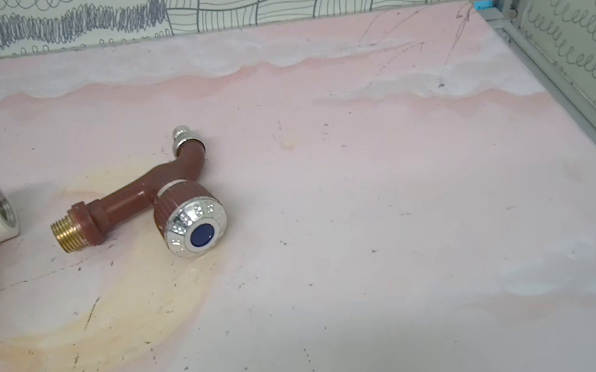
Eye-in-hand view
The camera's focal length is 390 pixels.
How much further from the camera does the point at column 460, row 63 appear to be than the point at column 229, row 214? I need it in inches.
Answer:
4.1 inches
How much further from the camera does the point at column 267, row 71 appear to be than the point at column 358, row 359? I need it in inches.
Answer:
6.9 inches
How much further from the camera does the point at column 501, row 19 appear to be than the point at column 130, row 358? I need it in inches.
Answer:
10.0 inches
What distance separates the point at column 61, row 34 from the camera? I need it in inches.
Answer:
17.5 inches
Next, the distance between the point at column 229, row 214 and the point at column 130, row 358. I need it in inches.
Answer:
4.0 inches
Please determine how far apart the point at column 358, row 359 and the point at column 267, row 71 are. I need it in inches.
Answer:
10.2 inches
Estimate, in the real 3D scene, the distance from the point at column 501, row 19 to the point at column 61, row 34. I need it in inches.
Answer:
19.4 inches
